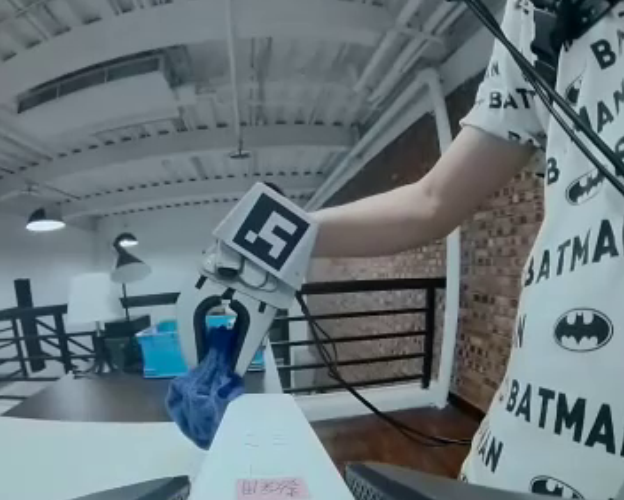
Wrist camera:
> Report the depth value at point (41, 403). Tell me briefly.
It's 1.4 ft away.
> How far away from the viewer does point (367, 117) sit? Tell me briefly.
Point (367, 117) sits about 11.7 ft away.
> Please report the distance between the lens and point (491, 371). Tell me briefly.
The camera is 5.0 ft from point (491, 371).
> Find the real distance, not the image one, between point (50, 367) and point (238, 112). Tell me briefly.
Around 11.4 ft, point to point.
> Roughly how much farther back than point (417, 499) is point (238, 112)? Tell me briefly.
My estimate is 7.7 ft.
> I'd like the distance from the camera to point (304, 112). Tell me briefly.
11.0 ft.
